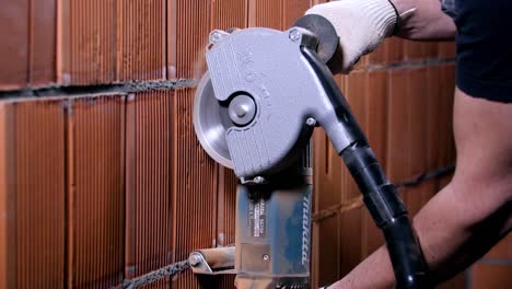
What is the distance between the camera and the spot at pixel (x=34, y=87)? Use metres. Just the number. 1.33
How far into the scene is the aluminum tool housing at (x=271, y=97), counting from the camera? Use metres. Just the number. 1.45
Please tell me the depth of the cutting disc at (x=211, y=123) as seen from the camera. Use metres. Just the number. 1.56
